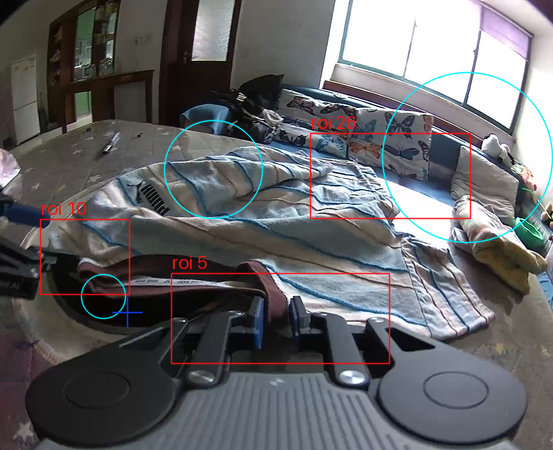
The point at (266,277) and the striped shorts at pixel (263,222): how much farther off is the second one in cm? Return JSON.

{"estimate_cm": 6.6}

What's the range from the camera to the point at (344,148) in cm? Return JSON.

{"estimate_cm": 155.3}

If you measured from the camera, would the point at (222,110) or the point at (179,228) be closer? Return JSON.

{"estimate": "point at (179,228)"}

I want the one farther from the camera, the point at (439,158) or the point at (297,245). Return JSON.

{"estimate": "point at (439,158)"}

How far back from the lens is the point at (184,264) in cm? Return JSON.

{"estimate_cm": 20.5}

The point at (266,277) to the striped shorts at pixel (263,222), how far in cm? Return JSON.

{"estimate_cm": 7.7}

